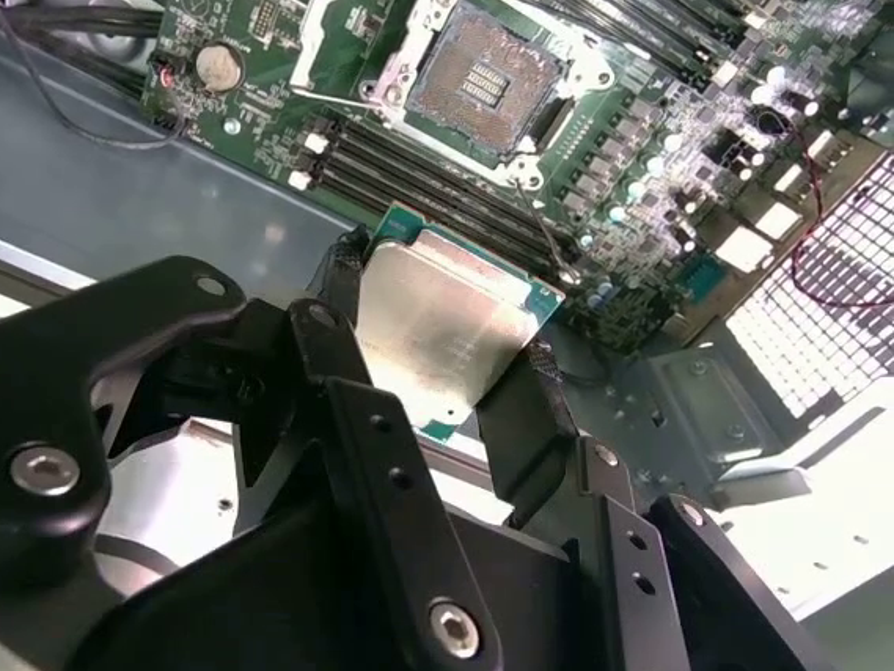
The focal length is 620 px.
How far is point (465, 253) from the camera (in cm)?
14.9
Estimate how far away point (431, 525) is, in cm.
7.5
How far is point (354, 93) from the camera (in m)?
0.295
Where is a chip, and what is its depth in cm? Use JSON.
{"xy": [483, 85], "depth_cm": 28.8}
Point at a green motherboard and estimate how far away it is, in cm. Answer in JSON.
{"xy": [571, 126], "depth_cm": 29.9}
